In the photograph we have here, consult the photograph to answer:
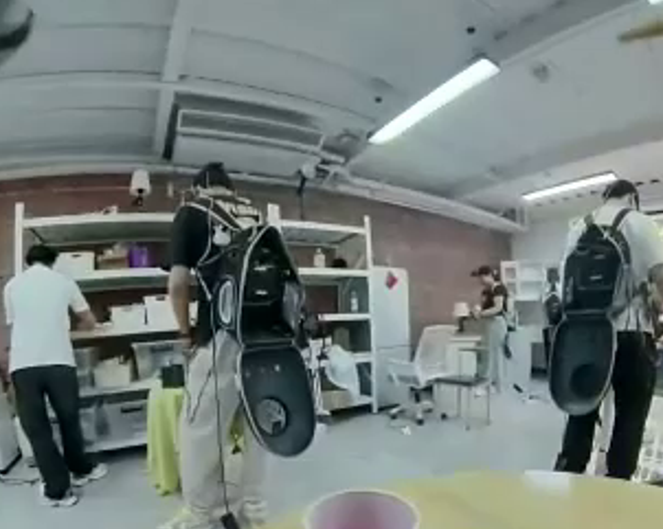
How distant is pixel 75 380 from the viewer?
1661mm

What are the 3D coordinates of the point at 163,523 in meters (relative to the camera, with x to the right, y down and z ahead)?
(-0.858, 1.238, 1.187)

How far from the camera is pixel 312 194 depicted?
4.158 m

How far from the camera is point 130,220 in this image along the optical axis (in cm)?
242.2

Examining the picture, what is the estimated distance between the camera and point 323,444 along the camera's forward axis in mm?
2419

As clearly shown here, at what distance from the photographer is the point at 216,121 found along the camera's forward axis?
290.4 centimetres

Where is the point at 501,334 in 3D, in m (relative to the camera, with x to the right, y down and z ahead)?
(2.217, 0.801, 4.039)

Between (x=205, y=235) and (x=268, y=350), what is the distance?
0.547m

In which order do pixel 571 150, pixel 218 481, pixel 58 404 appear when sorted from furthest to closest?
pixel 571 150, pixel 58 404, pixel 218 481

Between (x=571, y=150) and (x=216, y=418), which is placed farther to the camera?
(x=571, y=150)

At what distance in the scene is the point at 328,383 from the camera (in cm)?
305.6

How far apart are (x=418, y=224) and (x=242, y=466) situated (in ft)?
14.247

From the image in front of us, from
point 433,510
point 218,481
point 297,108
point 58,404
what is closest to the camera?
point 433,510

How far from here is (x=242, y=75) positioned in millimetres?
2648

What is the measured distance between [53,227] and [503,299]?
474.8 cm

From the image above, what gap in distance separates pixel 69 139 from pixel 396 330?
12.753 feet

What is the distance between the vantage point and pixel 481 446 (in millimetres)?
2242

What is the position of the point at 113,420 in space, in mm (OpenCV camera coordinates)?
(-1660, 1068, 1998)

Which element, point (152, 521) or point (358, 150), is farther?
point (358, 150)

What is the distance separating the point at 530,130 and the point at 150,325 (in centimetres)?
415.6

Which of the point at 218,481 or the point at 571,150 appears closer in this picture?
the point at 218,481

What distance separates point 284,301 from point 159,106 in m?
2.236

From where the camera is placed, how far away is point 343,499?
0.621 ft
